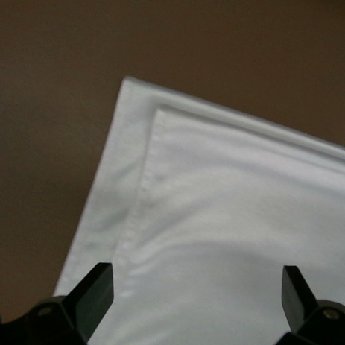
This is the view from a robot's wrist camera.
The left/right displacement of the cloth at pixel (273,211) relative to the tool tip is 0.067 m right.
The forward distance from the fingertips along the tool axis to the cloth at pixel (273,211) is 0.124 m.
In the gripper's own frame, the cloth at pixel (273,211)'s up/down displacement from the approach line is 0.010 m up.
